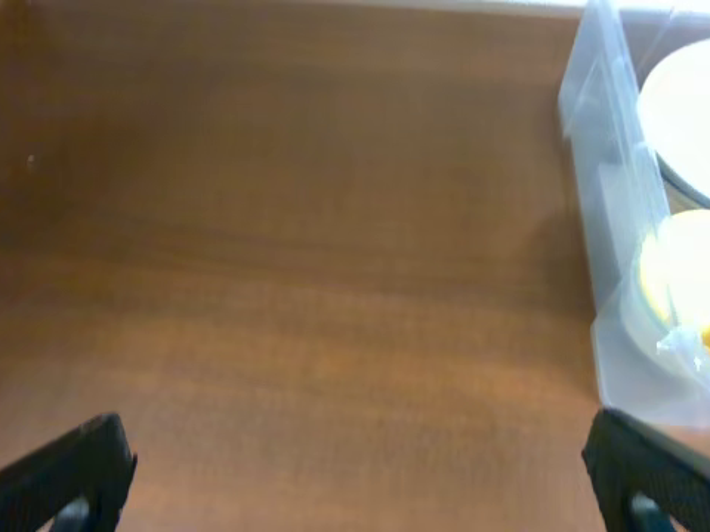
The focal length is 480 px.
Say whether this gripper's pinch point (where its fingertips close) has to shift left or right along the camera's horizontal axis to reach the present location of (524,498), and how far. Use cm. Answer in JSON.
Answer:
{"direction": "right", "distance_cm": 11.1}

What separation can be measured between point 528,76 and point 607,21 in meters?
0.178

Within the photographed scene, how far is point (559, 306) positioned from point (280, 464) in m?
0.245

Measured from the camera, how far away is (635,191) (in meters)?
0.301

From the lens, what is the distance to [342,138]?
0.483m

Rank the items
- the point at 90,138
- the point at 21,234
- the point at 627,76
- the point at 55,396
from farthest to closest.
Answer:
the point at 90,138
the point at 21,234
the point at 55,396
the point at 627,76

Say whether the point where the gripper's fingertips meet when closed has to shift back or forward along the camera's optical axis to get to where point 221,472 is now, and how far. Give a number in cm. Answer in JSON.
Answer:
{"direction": "forward", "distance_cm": 23.1}

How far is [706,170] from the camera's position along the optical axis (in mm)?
418

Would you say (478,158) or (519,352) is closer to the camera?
(519,352)

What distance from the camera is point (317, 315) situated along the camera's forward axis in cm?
38.4

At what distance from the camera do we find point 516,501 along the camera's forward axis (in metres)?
0.312

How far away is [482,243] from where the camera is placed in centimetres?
41.5

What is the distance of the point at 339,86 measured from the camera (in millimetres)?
522

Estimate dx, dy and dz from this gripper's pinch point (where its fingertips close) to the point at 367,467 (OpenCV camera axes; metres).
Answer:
(0.008, 0.103, 0.230)

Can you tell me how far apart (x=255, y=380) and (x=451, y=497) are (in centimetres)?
16.0

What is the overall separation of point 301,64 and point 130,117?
0.192 metres

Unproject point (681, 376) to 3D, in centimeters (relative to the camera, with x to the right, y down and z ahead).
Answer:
(18.6, 6.3, 26.7)

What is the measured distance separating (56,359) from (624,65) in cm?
46.7

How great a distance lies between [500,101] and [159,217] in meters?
0.363

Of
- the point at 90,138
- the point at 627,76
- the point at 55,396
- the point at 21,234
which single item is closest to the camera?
the point at 627,76

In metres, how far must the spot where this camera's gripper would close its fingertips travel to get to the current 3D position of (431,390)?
0.268

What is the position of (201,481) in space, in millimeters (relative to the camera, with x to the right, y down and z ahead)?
(-103, 145, 324)

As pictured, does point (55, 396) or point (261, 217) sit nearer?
point (55, 396)

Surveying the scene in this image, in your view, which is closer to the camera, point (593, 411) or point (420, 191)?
point (593, 411)

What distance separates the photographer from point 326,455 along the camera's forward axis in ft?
1.083

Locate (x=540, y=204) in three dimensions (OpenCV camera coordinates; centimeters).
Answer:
(17.0, -5.6, 43.4)

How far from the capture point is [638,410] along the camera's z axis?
33.9 centimetres
